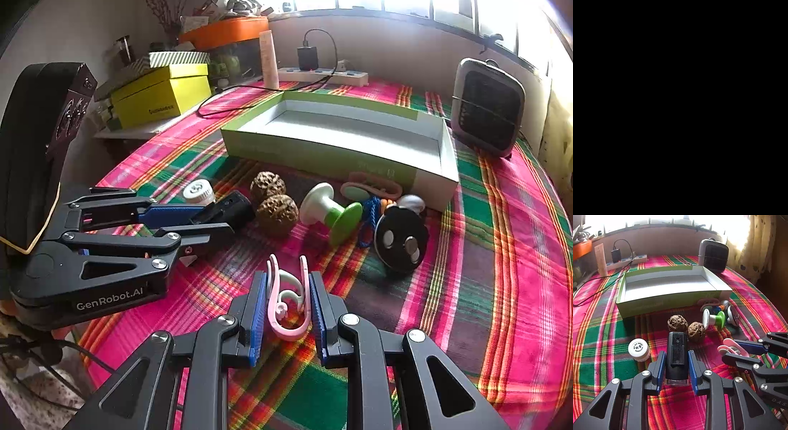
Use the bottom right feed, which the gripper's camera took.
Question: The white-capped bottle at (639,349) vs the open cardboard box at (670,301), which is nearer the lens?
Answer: the white-capped bottle

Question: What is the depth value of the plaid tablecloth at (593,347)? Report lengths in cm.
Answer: about 12.1 centimetres

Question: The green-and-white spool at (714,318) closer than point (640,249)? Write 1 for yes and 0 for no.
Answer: 1

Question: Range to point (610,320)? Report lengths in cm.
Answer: about 16.0 centimetres

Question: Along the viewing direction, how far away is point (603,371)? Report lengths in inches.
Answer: about 4.0 inches

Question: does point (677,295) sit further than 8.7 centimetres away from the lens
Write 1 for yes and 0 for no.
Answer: 1

